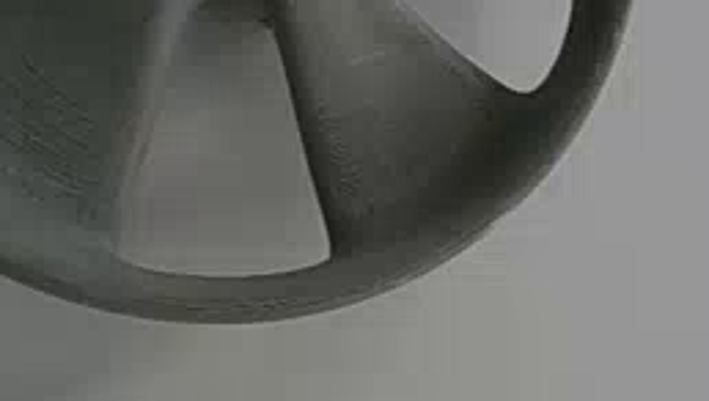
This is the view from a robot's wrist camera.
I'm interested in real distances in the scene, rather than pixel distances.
Query: Please estimate how far the spot at pixel <460, 12> lies from the spot at pixel <50, 1>.
Result: 18.9 centimetres
Query: So which is further, the spot at pixel <48, 67> or the spot at pixel <226, 204>?
Result: the spot at pixel <226, 204>
Query: I'd like the distance from the camera to the spot at pixel <460, 12>.
Result: 29.8 centimetres
